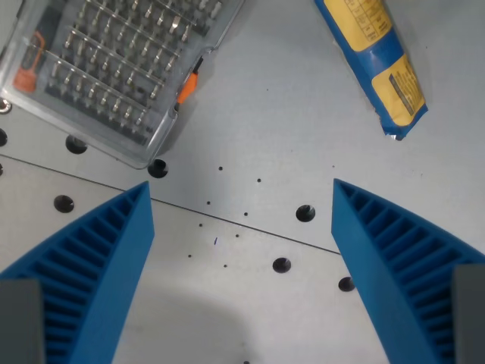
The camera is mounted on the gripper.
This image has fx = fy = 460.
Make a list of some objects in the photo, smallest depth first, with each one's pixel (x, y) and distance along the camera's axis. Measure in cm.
blue and yellow package: [364, 30], 32.7 cm
screwdriver bit set case: [111, 75], 35.1 cm

